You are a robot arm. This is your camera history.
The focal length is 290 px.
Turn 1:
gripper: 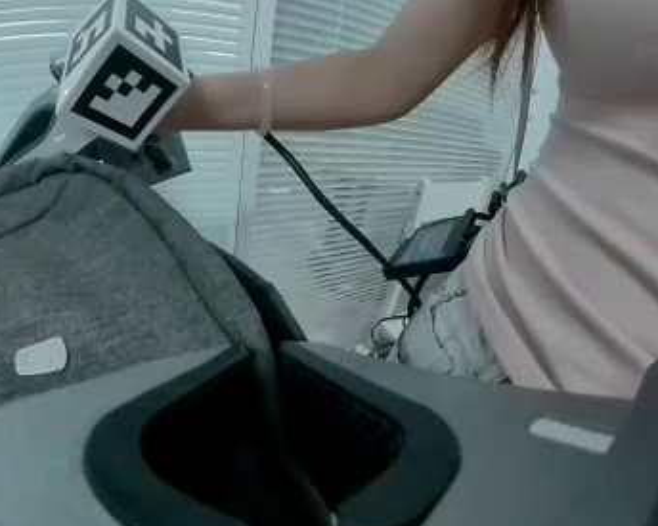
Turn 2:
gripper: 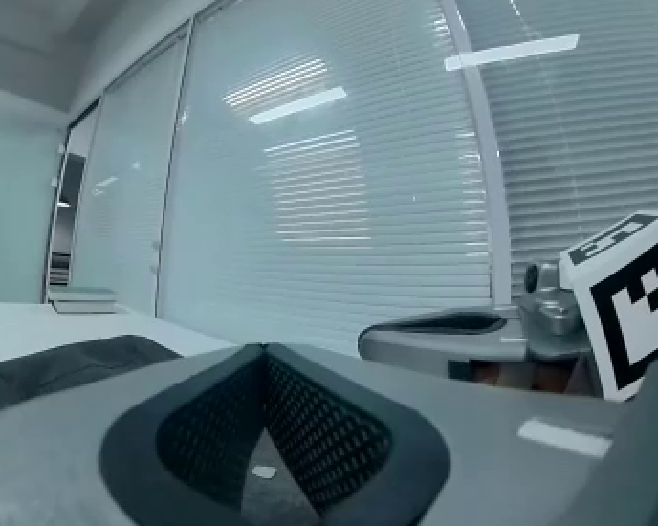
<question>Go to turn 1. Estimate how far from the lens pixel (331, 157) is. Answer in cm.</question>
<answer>Approx. 62.3cm</answer>
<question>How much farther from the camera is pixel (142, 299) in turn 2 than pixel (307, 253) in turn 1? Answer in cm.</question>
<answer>34.5cm</answer>
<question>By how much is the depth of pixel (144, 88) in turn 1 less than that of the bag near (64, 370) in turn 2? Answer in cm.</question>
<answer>15.4cm</answer>
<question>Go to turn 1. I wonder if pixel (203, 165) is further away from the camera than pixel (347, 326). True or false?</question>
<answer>False</answer>
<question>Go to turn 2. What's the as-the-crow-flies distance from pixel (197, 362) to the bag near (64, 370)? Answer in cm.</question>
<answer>Approx. 37.0cm</answer>
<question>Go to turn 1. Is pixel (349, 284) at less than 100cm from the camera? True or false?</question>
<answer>True</answer>
